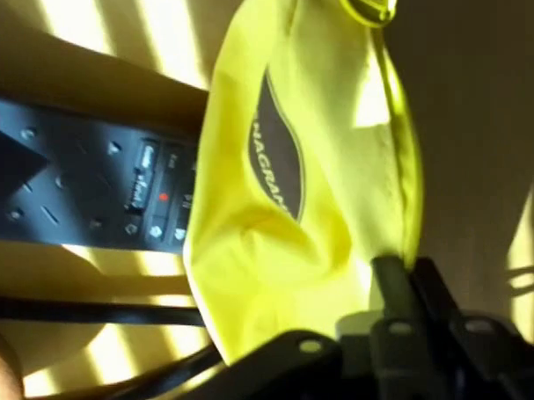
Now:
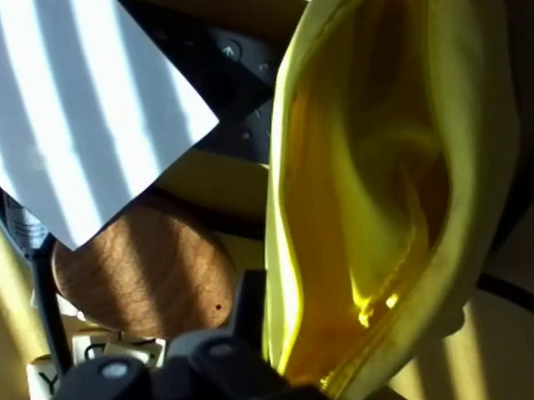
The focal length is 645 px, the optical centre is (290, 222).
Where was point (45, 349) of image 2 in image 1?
out of view
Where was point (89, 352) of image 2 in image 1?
out of view
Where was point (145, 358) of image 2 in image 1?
out of view
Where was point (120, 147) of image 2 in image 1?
out of view
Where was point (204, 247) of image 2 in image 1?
out of view
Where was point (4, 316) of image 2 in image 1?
out of view
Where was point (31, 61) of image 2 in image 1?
out of view
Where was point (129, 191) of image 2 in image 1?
out of view
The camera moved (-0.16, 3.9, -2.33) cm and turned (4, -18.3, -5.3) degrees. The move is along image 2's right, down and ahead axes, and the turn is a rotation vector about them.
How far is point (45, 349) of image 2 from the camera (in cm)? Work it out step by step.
Same point in image 1: out of view, so can't triangulate
Estimated depth: about 27.6 cm
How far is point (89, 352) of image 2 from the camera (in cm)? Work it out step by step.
Same point in image 1: out of view, so can't triangulate
Estimated depth: about 27.7 cm
